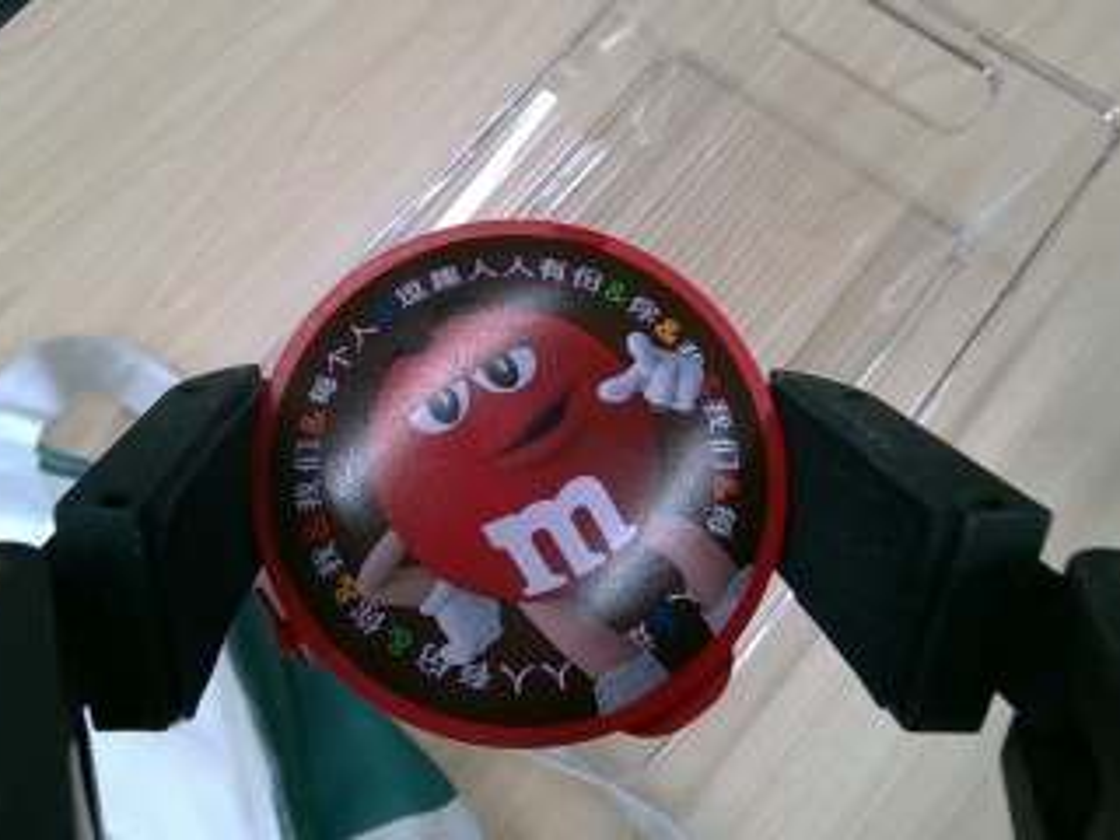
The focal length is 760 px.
The cartoon-printed lid measures 5.8 cm across.
